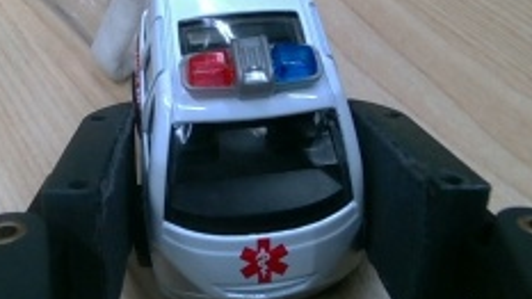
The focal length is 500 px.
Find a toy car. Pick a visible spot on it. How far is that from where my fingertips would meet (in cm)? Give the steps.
Where the fingertips would meet: pixel (237, 133), depth ≈ 11.2 cm
Toy car: pixel (247, 135), depth ≈ 8.0 cm
Forward = object depth - fingertip depth = 8.0 - 11.2 = -3.2 cm
Right of the fingertips ≈ -0.1 cm
Down from the fingertips ≈ -0.2 cm
Distance = √(forward² + right² + down²) = √((-3.2)² + (-0.1)² + (-0.2)²) = 3.2 cm
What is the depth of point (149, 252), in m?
0.081
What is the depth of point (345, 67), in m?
0.127
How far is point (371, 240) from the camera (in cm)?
8.2
